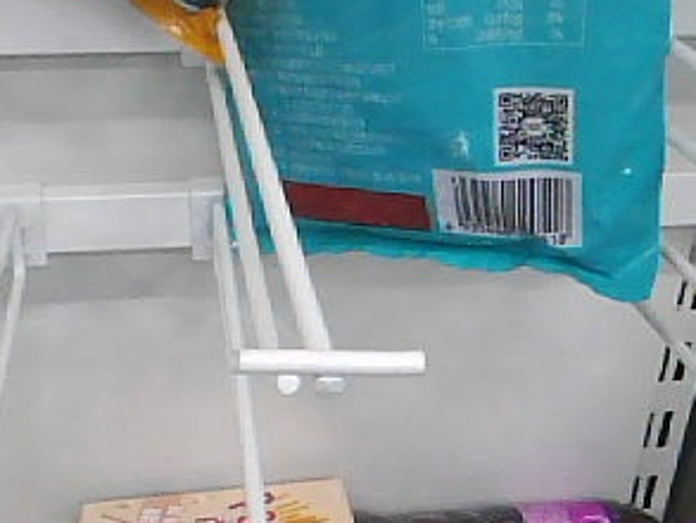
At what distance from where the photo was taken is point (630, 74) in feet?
1.397

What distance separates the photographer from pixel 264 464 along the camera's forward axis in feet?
2.177

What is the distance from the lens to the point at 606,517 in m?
0.695

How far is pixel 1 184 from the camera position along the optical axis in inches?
21.56

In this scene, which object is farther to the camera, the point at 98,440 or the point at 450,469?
the point at 450,469

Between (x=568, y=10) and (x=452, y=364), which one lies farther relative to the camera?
(x=452, y=364)

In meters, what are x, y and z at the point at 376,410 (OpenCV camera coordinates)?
(0.016, 0.085, 0.662)

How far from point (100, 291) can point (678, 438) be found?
360mm

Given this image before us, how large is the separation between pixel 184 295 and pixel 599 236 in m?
0.235

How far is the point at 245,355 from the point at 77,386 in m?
0.414

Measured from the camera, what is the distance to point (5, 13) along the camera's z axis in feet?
1.593

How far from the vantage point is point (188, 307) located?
0.607 metres

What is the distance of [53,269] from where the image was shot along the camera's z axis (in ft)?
1.908

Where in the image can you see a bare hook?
(298, 300)

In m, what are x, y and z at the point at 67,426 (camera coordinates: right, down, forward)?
(-0.154, 0.091, 0.630)

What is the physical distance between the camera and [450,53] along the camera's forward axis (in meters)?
0.435

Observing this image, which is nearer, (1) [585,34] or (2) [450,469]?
(1) [585,34]
